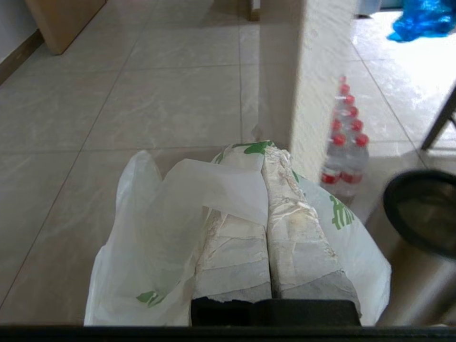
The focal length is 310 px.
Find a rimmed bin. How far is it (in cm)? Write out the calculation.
Pixel: (440, 226)
Opposite edges: (435, 170), (450, 307)
Apparent span = sqrt((450 - 435)^2 + (307 - 170)^2) = 138 px
Real span: about 25.1 cm
Depth = focal length * real span / apparent span = 310 * 25.1 / 138 = 56.4 cm
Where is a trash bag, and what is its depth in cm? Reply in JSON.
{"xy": [430, 18], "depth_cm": 163.2}
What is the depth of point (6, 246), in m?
0.875
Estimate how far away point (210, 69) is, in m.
1.529
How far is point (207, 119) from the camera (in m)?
1.241
